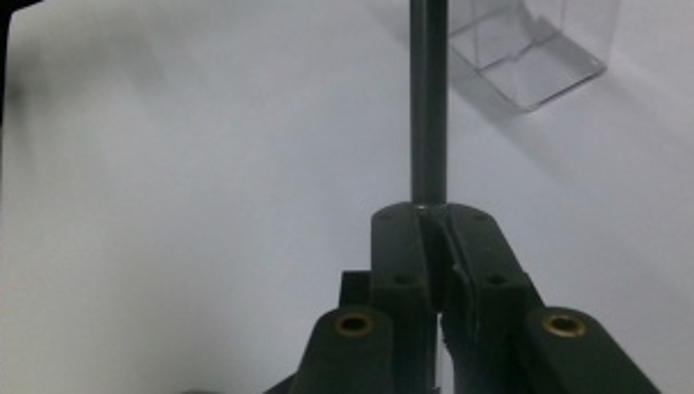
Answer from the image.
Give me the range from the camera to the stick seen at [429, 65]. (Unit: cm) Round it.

8

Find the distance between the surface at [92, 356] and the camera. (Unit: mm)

242

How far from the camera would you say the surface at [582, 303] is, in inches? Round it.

8

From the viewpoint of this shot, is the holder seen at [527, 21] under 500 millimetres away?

yes

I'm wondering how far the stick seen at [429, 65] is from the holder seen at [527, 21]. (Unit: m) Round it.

0.17

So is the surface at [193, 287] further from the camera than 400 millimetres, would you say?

no

